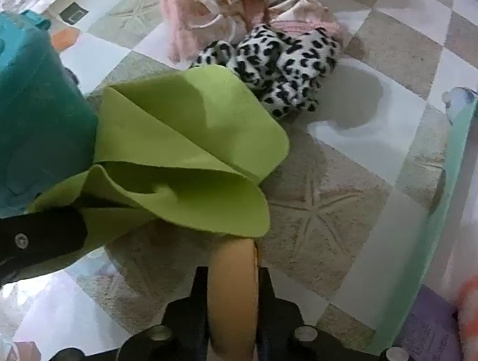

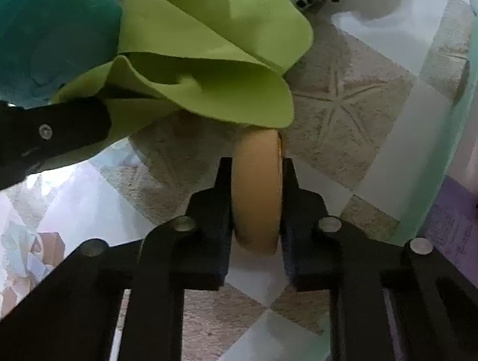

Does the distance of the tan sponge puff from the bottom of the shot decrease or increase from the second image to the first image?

Decrease.

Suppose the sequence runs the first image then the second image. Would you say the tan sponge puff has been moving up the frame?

Yes.

